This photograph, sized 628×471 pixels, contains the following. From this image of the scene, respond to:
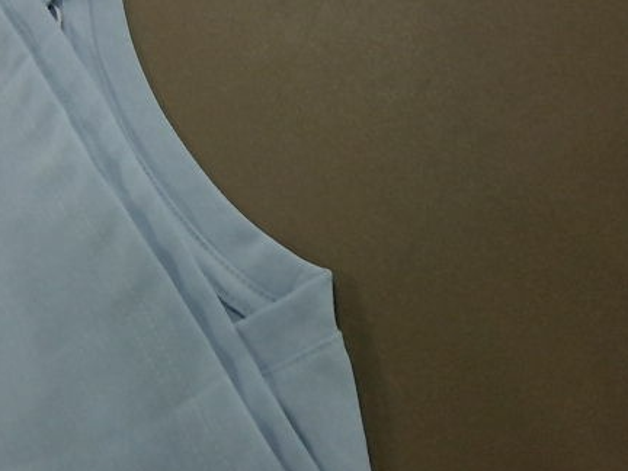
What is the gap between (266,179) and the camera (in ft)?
0.743

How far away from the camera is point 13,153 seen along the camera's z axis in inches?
9.70

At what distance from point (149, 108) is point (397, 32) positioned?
94 mm

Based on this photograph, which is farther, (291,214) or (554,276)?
(291,214)

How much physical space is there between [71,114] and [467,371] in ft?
0.546

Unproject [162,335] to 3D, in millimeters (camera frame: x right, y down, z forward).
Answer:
(-48, 32, 213)

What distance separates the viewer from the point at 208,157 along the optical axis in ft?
0.766

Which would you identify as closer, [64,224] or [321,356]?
[321,356]

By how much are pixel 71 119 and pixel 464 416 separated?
17.0cm

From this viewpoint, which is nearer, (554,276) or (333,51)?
(554,276)

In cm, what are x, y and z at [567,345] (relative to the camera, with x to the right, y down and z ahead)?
(7.0, 3.0, 19.3)

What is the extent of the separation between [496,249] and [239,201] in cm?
8.4

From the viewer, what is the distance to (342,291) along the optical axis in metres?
0.210

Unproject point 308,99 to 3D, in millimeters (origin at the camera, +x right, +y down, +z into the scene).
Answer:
(-2, -47, 232)

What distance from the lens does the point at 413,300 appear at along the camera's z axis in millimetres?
205

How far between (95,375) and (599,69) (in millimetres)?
187

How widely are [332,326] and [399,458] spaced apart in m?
0.041

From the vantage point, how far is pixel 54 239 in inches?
9.12

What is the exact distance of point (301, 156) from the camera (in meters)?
0.227

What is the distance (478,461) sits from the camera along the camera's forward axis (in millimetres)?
189

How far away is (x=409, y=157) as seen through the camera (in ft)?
0.717
